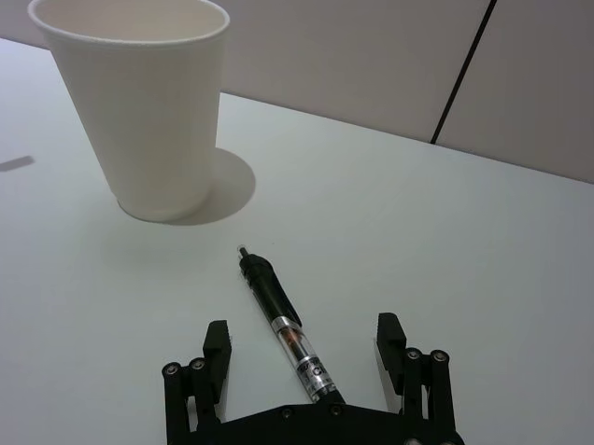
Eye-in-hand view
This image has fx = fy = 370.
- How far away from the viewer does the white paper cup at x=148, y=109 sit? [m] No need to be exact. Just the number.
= 0.17
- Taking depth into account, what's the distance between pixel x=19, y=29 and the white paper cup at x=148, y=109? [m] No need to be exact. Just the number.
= 0.35
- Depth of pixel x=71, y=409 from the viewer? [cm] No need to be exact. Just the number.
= 16
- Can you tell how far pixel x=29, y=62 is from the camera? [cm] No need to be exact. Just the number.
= 37
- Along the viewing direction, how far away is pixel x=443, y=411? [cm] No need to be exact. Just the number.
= 13
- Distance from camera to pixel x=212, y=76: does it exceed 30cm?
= nope
